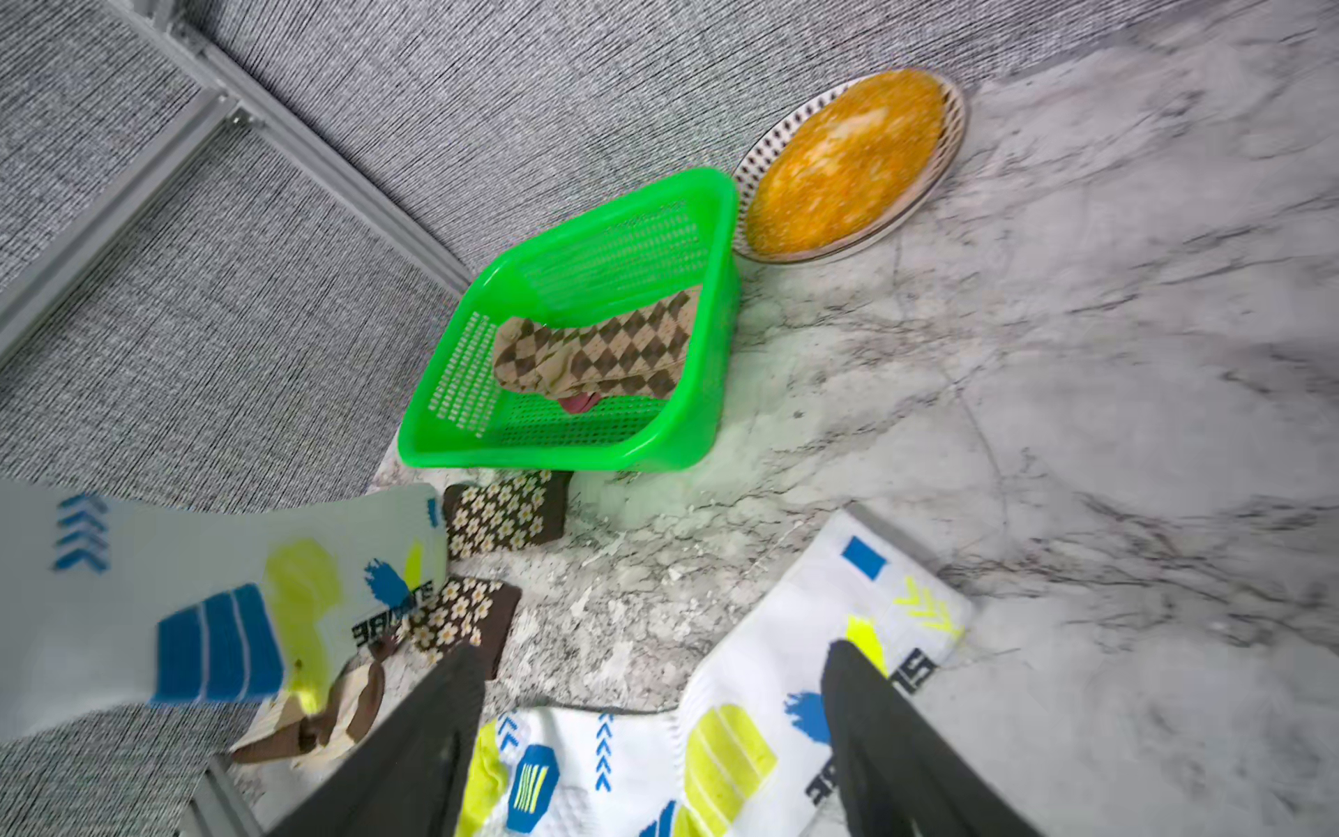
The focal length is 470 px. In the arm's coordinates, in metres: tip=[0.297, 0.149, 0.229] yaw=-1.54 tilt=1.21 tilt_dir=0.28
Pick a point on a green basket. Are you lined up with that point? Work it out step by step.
Green basket: at (648, 245)
Spot straight below the gripper: (888, 754)
Offset right in the picture ≈ -0.100 m
Offset up in the picture ≈ 0.399 m
Picture right, in the arm's axes = (cos(yaw), sin(yaw)) = (cos(-1.54), sin(-1.54)) = (0.031, -1.000)
Picture up, in the arm's axes = (-sin(yaw), cos(yaw)) = (1.000, 0.031)
Move = offset right × picture right + offset up × picture up = -0.100 × (0.031, -1.000) + 0.399 × (1.000, 0.031) = (0.396, 0.112) m
Target = tip + move = (0.297, 0.149) + (0.396, 0.112) = (0.693, 0.261) m
Distance to move = √(0.396² + 0.112²) = 0.412 m
Lined up (within 0.02 m)? 0.412 ≥ 0.02, so no
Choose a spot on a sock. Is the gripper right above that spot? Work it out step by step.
Sock: at (713, 768)
Spot straight below the gripper: (888, 754)
Offset right in the picture ≈ -0.094 m
Offset up in the picture ≈ -0.004 m
Picture right, in the arm's axes = (cos(yaw), sin(yaw)) = (cos(-1.54), sin(-1.54)) = (0.031, -1.000)
Picture up, in the arm's axes = (-sin(yaw), cos(yaw)) = (1.000, 0.031)
Move = offset right × picture right + offset up × picture up = -0.094 × (0.031, -1.000) + (-0.004) × (1.000, 0.031) = (-0.007, 0.094) m
Target = tip + move = (0.297, 0.149) + (-0.007, 0.094) = (0.290, 0.243) m
Distance to move = √((-0.007)² + 0.094²) = 0.094 m
Lined up (within 0.02 m)? 0.094 ≥ 0.02, so no
